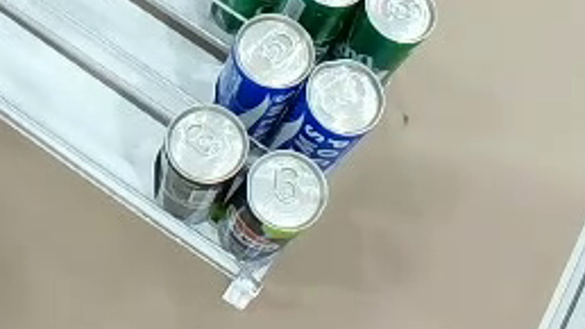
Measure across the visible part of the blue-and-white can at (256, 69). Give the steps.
True span ≈ 4.7 cm
Endpoints: (230, 54), (295, 92)
Apparent span = √((295 - 230)² + (92 - 54)²) = 75 px
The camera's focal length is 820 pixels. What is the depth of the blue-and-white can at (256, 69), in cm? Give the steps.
Distance = focal length × true span / apparent span = 820 × 4.7 / 75 = 51.4 cm
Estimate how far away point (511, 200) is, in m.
0.657
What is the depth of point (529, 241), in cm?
64.6
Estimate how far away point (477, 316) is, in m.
0.616
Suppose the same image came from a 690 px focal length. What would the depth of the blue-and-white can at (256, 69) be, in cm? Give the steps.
Distance = focal length × true span / apparent span = 690 × 4.7 / 75 = 43.2 cm
